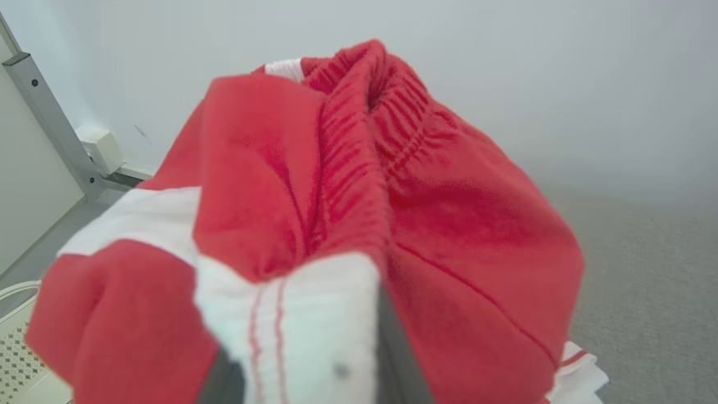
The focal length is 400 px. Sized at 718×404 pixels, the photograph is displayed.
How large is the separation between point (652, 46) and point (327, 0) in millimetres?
340

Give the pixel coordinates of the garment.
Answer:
(454, 232)

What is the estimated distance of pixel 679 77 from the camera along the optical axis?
1.377 feet

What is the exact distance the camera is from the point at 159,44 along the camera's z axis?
584 millimetres

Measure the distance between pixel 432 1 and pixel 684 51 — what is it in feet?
0.806

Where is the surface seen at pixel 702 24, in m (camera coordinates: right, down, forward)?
(0.316, -0.163, 0.388)

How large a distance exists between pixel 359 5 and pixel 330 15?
3.8 centimetres

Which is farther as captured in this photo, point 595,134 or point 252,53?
point 252,53

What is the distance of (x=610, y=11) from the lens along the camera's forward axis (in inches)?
15.89

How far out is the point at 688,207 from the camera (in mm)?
493

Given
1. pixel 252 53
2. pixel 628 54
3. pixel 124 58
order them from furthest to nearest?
1. pixel 124 58
2. pixel 252 53
3. pixel 628 54

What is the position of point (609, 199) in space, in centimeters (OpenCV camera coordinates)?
(30.4, -0.3, 51.7)

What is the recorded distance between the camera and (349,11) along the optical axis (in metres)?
0.475

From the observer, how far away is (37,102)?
67.9 cm

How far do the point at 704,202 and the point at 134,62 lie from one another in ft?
2.663

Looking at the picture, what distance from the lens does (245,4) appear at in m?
0.506

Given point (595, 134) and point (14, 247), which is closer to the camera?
point (595, 134)

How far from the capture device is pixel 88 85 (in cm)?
68.8
